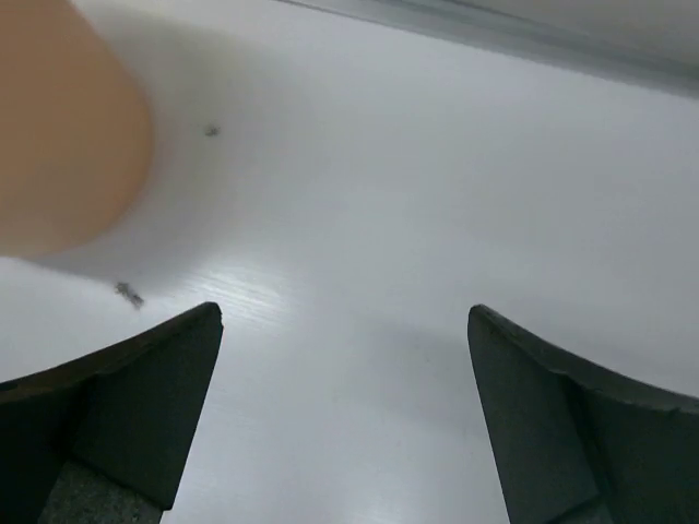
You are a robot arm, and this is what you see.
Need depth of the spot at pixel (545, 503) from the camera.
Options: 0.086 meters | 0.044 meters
0.086 meters

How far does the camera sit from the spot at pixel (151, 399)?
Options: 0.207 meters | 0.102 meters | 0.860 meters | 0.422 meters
0.102 meters

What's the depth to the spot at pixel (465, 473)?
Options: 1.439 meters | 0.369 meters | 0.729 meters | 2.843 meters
0.369 meters

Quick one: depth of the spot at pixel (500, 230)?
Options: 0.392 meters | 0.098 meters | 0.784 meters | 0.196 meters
0.392 meters

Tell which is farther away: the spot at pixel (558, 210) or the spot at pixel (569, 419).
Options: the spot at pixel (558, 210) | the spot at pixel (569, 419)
the spot at pixel (558, 210)

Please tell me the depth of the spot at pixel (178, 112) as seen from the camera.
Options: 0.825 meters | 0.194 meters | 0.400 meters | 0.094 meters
0.400 meters

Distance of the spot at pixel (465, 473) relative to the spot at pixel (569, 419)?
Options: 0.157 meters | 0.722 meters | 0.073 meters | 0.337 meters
0.337 meters

